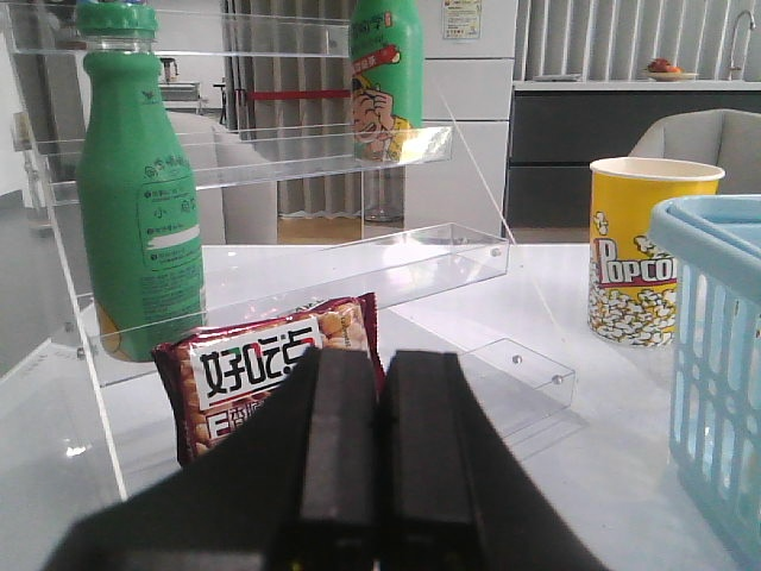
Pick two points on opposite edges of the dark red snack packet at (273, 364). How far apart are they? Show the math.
Physical size: about 13.8 cm
Edge pixels: (171, 404), (376, 326)
Apparent size = sqrt((376 - 171)^2 + (404 - 326)^2) = 219 px
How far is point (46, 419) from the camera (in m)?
0.476
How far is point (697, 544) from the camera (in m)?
0.353
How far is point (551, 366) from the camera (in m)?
0.561
